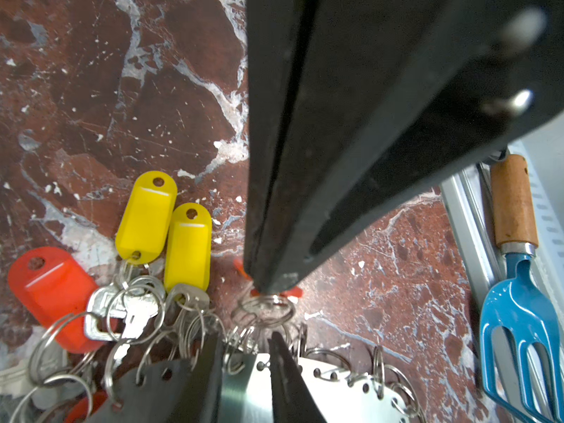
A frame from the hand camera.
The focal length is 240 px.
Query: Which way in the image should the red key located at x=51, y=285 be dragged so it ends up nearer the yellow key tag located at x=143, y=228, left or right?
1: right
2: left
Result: 1
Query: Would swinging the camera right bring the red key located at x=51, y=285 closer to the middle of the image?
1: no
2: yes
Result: 1
